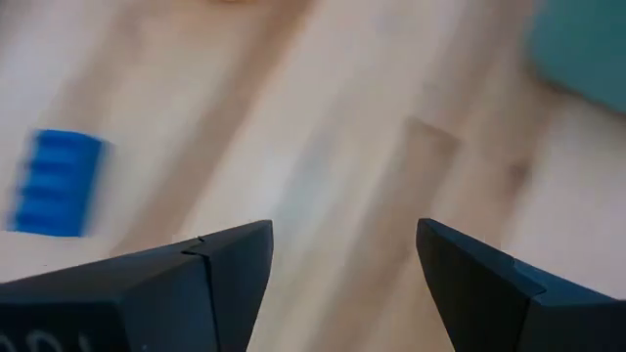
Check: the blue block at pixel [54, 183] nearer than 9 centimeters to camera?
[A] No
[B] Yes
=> A
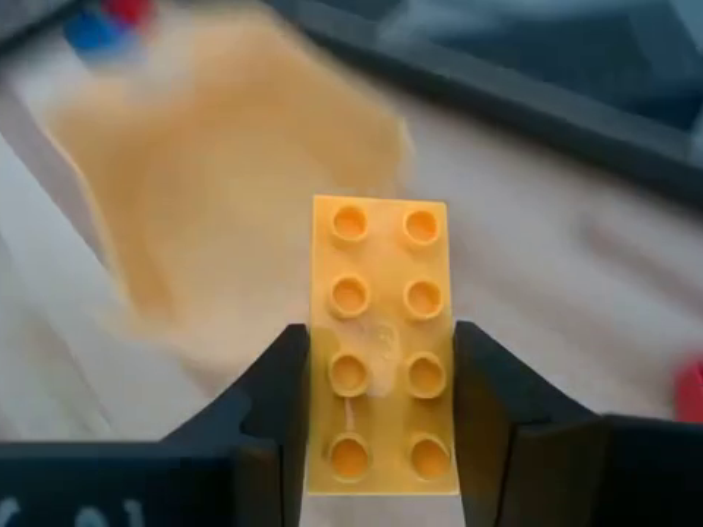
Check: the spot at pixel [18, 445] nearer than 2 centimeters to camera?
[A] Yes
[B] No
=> B
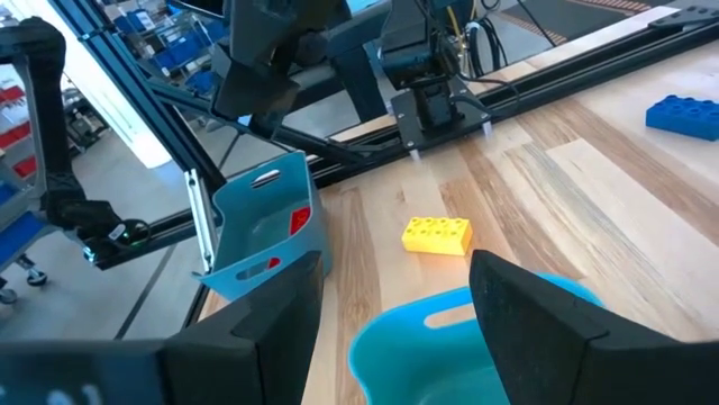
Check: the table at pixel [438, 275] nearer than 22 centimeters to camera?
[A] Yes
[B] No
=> B
